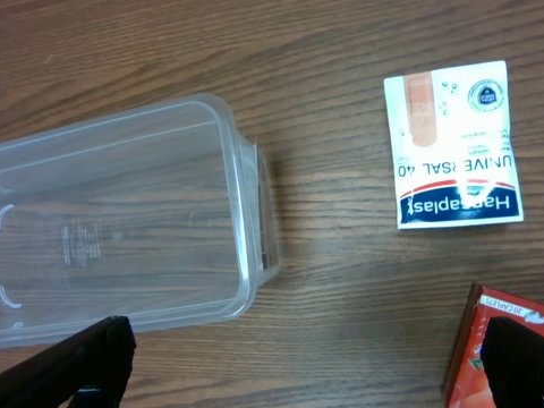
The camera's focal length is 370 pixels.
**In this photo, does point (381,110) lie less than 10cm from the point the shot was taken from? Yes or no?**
No.

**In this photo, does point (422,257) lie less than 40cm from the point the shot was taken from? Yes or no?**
Yes.

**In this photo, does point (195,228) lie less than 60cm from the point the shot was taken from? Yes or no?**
Yes.

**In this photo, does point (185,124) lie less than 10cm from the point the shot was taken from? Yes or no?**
No.

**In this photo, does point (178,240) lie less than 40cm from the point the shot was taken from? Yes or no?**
Yes.

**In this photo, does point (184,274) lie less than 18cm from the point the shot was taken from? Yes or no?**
No.

